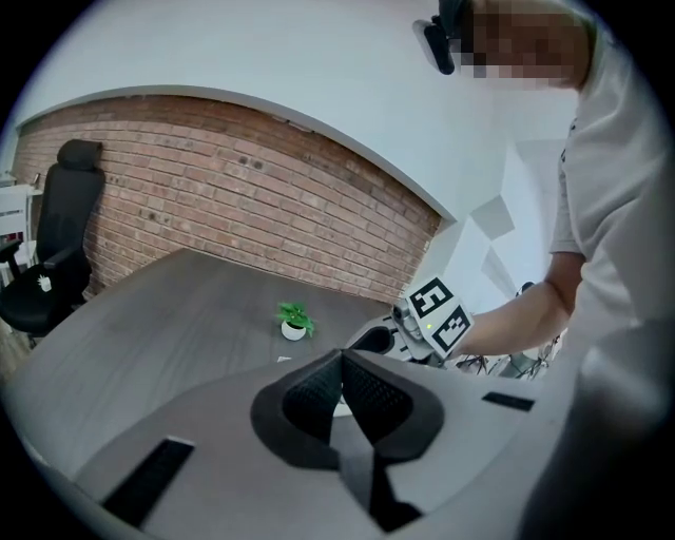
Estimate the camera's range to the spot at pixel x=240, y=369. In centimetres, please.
Roughly 24.6 centimetres.
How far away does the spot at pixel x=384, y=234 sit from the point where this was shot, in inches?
Looks like 33.4 inches.
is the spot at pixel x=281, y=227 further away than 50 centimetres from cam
yes
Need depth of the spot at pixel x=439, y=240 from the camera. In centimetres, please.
That's 90.3 centimetres.
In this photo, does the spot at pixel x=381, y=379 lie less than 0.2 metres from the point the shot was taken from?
yes
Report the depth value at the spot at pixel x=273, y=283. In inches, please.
Approximately 25.6 inches.
